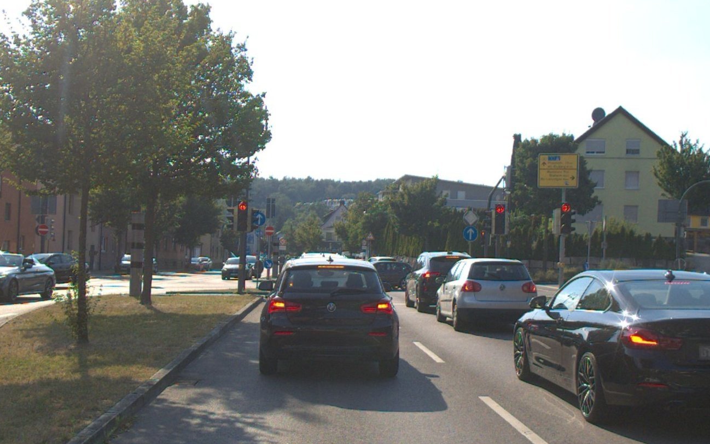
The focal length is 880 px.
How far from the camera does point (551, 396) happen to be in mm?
10020

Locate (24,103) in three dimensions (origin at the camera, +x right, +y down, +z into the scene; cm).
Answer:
(-411, -141, 1090)

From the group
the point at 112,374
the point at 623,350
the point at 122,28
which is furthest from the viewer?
the point at 122,28

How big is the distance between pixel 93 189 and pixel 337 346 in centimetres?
516

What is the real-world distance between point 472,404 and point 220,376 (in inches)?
132

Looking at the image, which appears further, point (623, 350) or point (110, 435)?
point (623, 350)

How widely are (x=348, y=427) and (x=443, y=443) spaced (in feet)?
3.26

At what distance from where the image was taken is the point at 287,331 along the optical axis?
10524mm

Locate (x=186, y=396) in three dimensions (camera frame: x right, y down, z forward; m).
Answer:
(-1.77, 1.75, 9.20)

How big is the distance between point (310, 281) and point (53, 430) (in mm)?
4622

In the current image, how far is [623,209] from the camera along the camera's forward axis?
7583 centimetres

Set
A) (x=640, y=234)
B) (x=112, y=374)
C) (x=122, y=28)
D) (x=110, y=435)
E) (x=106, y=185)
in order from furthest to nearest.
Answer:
(x=640, y=234)
(x=106, y=185)
(x=122, y=28)
(x=112, y=374)
(x=110, y=435)

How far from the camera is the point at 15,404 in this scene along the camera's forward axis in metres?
7.76

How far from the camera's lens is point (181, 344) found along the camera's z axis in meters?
13.2

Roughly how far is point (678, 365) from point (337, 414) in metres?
3.06

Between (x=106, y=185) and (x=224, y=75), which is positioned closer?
(x=106, y=185)

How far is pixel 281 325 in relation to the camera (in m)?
10.5

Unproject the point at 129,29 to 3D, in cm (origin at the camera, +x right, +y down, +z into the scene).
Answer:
(-296, -240, 1155)

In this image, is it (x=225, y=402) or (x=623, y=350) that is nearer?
(x=623, y=350)

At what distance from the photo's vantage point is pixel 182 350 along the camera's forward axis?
1253 centimetres

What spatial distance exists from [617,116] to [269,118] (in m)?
59.2

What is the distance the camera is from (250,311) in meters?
23.7

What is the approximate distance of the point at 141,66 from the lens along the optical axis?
12.1 m
